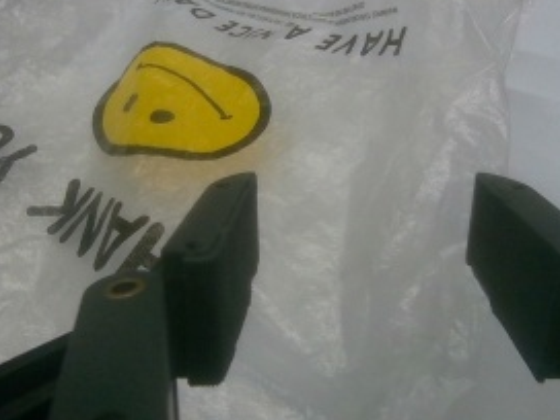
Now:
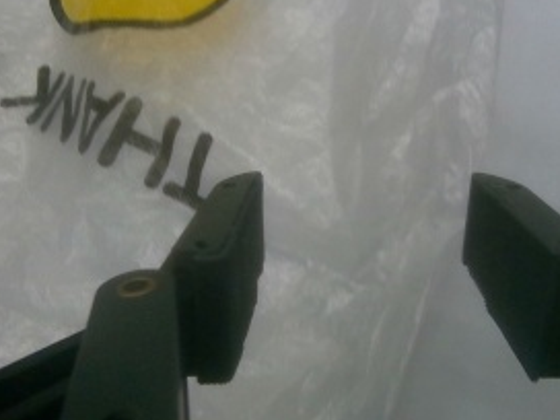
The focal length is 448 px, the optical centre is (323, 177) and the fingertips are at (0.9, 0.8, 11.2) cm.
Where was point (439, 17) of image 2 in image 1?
[449, 180]
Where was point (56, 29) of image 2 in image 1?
[93, 147]
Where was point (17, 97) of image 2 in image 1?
[44, 207]
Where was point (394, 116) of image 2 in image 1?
[403, 268]
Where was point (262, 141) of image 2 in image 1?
[274, 278]
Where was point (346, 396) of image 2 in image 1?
out of view
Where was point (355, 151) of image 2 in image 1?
[364, 298]
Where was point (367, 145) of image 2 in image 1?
[376, 294]
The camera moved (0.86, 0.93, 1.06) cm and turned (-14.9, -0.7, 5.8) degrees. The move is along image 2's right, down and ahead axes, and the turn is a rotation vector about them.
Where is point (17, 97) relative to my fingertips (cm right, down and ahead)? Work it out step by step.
Same point in image 1: (44, 207)
Lens distortion: small
With the camera's turn undone = (44, 207) rotated by (14.9, 0.7, -5.8) degrees = (48, 118)
Disparity in x = 48 - 17 = 31 px
Pixels from centre = 48 - 323 = -275 px
Depth = (focal length * move right - pixels from centre * move ahead) / disparity = (448 * 0.86 - (-275) * 1.06) / 31 = (385.28 - (-291.5)) / 31 = 676.78 / 31 = 21.8 cm
Right of the camera: about -15.1 cm
Down from the camera: about -3.9 cm
Offset = (right, down, depth) - fingertips = (-15.1, -3.9, 21.8) - (0.9, 0.8, 11.2) = (-16.0, -4.7, 10.6) cm
Between the fingers? no
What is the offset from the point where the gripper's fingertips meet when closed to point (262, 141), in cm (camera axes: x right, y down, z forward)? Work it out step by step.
Same point in image 1: (274, 278)
Lens distortion: small
With the camera's turn undone = (274, 278) rotated by (14.9, 0.7, -5.8) degrees = (285, 164)
Disparity in x = 285 - 262 = 23 px
Pixels from centre = 285 - 323 = -38 px
Depth = (focal length * move right - pixels from centre * move ahead) / disparity = (448 * 0.86 - (-38) * 1.06) / 23 = (385.28 - (-40.28)) / 23 = 425.56 / 23 = 18.5 cm
Right of the camera = (x - centre x) * depth / focal length = (262 - 323) * 18.5 / 448 = -2.5 cm
Down from the camera = (y - centre y) * depth / focal length = (141 - 177) * 18.5 / 448 = -1.5 cm
Offset = (right, down, depth) - fingertips = (-2.5, -1.5, 18.5) - (0.9, 0.8, 11.2) = (-3.4, -2.3, 7.3) cm
Between the fingers? no
